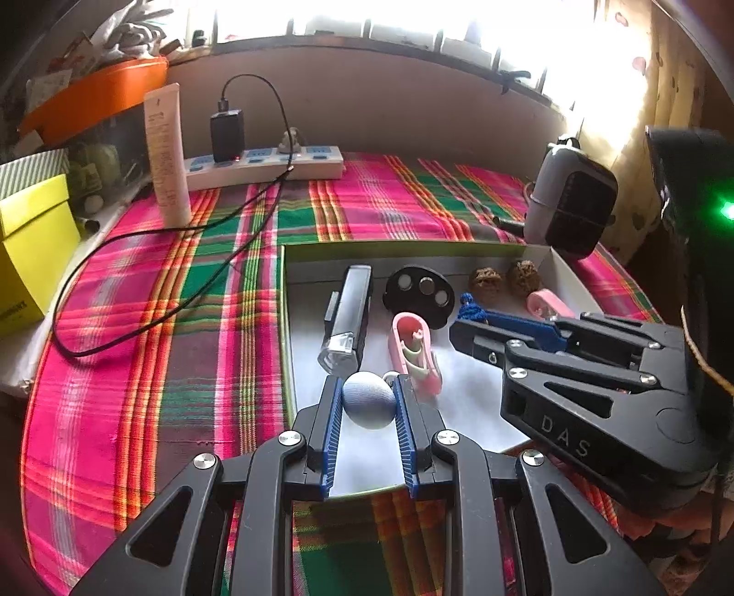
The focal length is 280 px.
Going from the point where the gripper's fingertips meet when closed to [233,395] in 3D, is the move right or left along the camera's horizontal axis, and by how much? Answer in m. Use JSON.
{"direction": "left", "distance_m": 0.072}

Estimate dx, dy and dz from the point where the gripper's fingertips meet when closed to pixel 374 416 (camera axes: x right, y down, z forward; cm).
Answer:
(0.3, 0.7, -2.5)

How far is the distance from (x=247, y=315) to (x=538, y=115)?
71.8 cm

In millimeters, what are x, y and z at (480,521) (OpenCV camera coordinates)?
(24, 45, 45)

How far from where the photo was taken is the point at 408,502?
0.369ft

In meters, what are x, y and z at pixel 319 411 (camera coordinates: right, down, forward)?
(-0.016, 0.034, 0.092)

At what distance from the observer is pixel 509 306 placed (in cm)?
21.0

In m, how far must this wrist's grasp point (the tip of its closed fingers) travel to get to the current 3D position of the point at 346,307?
0.04

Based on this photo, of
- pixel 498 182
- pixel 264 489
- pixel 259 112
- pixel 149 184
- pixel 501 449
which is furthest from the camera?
pixel 498 182

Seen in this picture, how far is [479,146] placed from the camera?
1.635 ft

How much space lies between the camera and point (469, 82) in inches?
15.50

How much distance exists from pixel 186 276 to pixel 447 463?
0.704ft

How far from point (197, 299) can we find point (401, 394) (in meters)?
0.16

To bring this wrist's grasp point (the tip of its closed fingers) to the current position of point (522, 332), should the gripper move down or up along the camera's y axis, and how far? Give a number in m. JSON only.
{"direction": "up", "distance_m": 0.023}

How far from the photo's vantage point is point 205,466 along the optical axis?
60 mm

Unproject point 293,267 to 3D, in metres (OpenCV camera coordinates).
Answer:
(-0.049, -0.029, 0.183)

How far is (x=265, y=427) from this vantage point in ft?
0.42

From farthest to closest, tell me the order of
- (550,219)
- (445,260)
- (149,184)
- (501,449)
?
(149,184), (550,219), (445,260), (501,449)

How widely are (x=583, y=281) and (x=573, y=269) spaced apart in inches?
0.82

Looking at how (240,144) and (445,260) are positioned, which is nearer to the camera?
(445,260)

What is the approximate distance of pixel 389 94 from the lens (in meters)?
0.40

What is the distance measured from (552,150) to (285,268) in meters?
0.29

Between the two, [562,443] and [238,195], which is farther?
[238,195]

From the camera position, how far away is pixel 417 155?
50.1cm

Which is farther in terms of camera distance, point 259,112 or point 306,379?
point 259,112

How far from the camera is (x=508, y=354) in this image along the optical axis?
105 millimetres

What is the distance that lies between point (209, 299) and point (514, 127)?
66.3 cm
